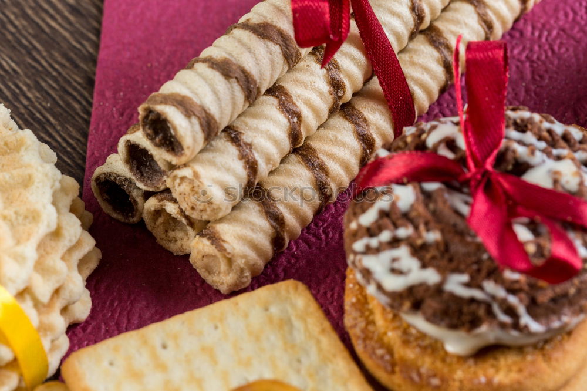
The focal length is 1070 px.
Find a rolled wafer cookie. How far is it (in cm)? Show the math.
Pixel: (118, 191)
Edges: (103, 164), (136, 222)
Apparent span = √((136 − 103)² + (222 − 164)²) = 67 px
True span ≈ 1.5 cm
Depth = focal length × true span / apparent span = 1070 × 1.5 / 67 = 24.0 cm
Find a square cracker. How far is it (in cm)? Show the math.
Pixel: (225, 348)
Edges: (63, 364), (338, 339)
Apparent span = √((338 − 63)² + (364 − 339)²) = 276 px
True span ≈ 5.4 cm
Depth = focal length × true span / apparent span = 1070 × 5.4 / 276 = 20.9 cm
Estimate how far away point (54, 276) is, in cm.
21.2
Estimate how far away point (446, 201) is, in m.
0.19
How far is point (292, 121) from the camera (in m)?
0.22
